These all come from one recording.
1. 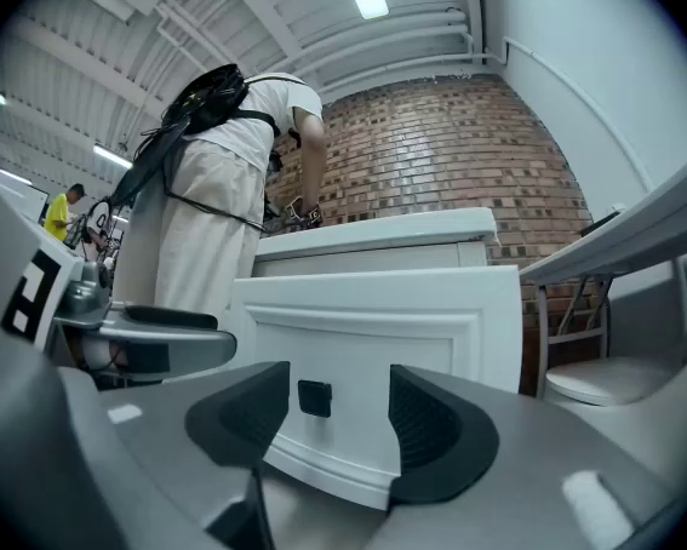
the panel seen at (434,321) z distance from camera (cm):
11.3
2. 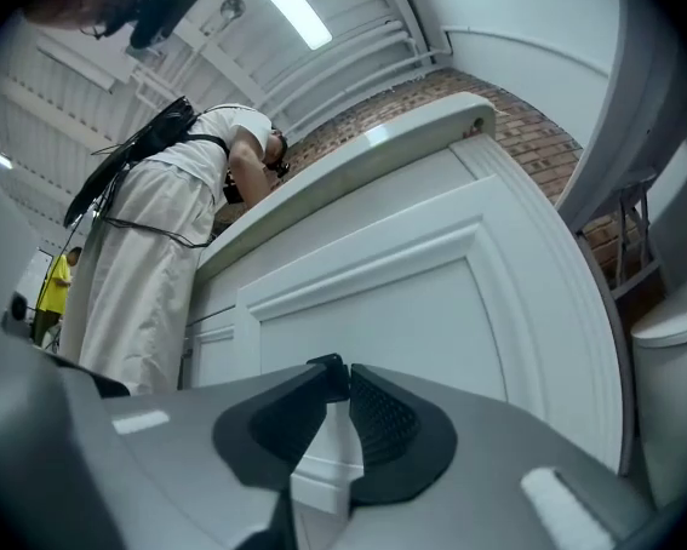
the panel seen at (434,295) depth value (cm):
12.9
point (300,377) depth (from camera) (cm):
8.7
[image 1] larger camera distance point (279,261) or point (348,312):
point (279,261)
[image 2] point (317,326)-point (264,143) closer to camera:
point (317,326)
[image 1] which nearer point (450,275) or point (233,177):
point (450,275)
